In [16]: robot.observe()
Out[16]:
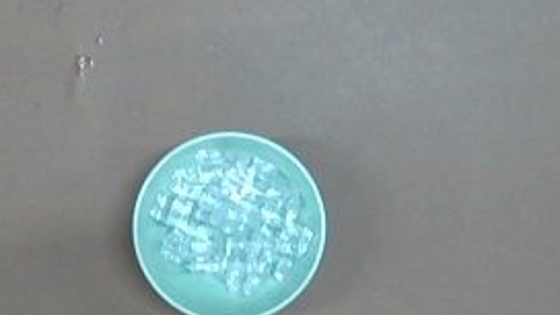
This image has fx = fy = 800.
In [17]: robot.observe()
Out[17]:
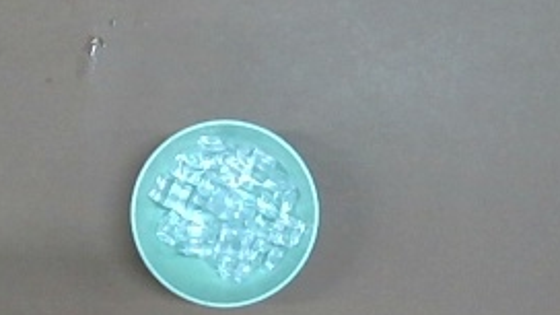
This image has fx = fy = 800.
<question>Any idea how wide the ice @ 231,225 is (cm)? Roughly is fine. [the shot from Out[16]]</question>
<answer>roughly 11 cm</answer>
